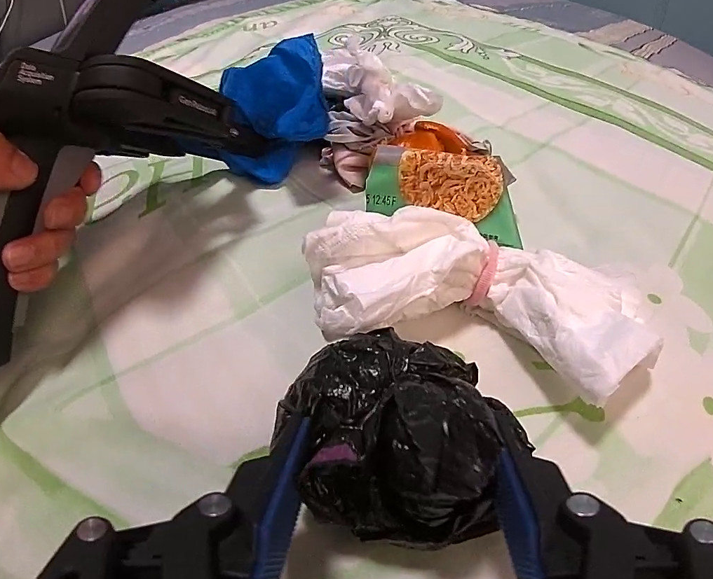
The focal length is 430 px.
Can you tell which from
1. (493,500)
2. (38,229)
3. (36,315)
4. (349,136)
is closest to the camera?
(493,500)

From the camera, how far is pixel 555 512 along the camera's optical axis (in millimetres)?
72

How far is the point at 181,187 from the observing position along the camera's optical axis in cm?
27.0

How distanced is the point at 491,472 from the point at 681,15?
164.2 cm

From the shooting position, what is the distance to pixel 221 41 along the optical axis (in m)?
0.547

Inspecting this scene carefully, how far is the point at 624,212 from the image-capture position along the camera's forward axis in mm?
233

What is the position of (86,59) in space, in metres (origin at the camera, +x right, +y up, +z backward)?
(-0.113, 0.095, -0.133)

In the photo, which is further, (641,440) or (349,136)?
(349,136)

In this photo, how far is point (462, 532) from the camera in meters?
0.100

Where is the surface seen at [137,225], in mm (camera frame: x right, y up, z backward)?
(-138, 41, -244)

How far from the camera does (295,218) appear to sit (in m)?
0.240

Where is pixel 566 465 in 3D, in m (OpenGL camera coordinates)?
(0.072, -0.062, -0.128)

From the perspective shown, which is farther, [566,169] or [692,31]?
[692,31]

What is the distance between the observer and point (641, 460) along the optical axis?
0.122m

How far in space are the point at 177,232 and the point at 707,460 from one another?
28.3 centimetres

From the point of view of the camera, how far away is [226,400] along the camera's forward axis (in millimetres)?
157

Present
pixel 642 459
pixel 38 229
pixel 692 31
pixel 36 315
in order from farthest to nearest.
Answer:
pixel 692 31, pixel 36 315, pixel 38 229, pixel 642 459

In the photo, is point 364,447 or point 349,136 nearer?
point 364,447

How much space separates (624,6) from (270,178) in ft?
5.173

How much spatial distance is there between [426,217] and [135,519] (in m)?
0.158

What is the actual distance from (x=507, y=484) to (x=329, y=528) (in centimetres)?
6.4

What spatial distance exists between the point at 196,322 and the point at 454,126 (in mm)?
243

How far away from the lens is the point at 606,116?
1.073 ft
